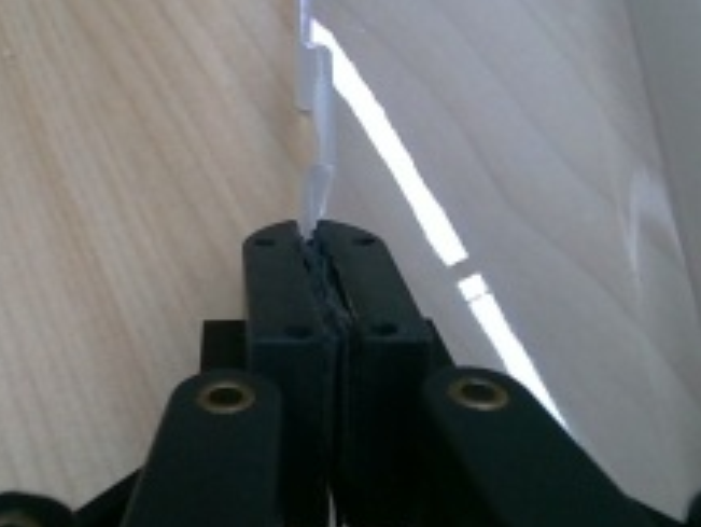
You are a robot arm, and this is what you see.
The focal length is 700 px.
Checking: how far is point (298,27) from my camera right now (millimeters)? 135 mm
How far is point (11,1) located from point (634,457) (millimeters)? 138 mm
Give the depth of point (127,105) relative to the camera. (Unit: millimeters) 124 mm
Would point (11,1) be more than 50 mm from the camera in this shot? Answer yes or no. yes
How far does the camera sit from point (137,305) (millimeters)? 113 mm
Give me the depth of point (634,457). (Unit: millimeters) 121 mm
